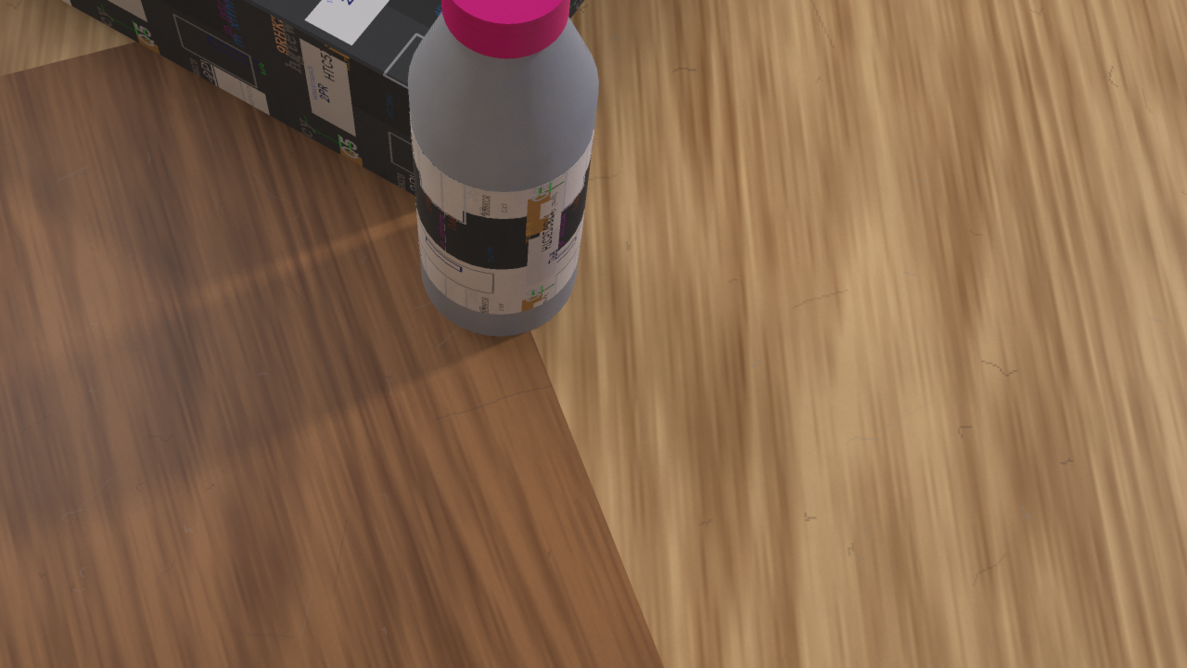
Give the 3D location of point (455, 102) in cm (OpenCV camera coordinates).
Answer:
(-3.3, -5.6, 37.0)

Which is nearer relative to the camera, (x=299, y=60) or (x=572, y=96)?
(x=572, y=96)

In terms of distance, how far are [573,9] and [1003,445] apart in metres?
0.200

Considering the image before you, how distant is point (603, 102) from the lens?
19.94 inches

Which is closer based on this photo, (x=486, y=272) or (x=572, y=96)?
(x=572, y=96)

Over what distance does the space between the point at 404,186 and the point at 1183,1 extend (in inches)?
11.11

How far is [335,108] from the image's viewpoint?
0.465 metres

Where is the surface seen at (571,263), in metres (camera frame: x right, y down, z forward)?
(-0.006, -0.021, 0.451)

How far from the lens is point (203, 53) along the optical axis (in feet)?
1.586

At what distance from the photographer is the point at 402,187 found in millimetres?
485

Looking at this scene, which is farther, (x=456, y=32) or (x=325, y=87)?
(x=325, y=87)

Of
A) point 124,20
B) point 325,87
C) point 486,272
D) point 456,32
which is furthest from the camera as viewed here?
point 124,20

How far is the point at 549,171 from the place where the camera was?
0.388 m

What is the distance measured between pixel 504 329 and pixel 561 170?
8.4 cm

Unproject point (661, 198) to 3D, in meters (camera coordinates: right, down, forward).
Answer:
(0.022, -0.043, 0.492)

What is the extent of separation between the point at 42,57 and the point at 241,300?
11.3 cm

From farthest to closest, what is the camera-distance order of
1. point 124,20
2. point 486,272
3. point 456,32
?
point 124,20 → point 486,272 → point 456,32

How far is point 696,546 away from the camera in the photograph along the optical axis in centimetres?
44.2

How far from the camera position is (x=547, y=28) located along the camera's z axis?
350 mm

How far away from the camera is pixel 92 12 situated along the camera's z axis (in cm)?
50.3

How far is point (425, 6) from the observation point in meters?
0.444

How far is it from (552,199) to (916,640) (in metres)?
0.162

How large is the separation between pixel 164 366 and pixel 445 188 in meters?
0.115
